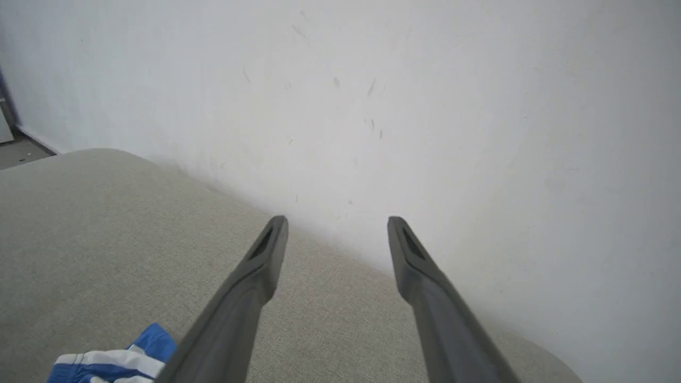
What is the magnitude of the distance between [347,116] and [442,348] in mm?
399

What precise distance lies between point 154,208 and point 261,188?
19.9 centimetres

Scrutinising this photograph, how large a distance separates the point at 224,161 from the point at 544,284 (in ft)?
2.131

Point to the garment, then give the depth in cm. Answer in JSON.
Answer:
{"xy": [115, 361], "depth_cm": 21.5}

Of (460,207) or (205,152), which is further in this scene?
(205,152)

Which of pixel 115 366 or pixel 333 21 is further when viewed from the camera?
pixel 333 21

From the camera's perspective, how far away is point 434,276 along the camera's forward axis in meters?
0.078

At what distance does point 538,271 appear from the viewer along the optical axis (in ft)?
1.349

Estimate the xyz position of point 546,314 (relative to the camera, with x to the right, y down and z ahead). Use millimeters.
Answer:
(354, 214, 438)

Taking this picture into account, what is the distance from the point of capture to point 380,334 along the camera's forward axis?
33.8 centimetres

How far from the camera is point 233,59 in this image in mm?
470

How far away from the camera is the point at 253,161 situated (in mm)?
552

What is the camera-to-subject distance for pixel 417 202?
1.449 feet

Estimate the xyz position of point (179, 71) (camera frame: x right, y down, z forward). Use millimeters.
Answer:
(-331, -244, 533)

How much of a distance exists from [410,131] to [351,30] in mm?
168

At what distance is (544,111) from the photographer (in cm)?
32.1

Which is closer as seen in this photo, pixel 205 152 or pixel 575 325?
pixel 575 325

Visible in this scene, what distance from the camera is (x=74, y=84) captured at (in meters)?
0.700
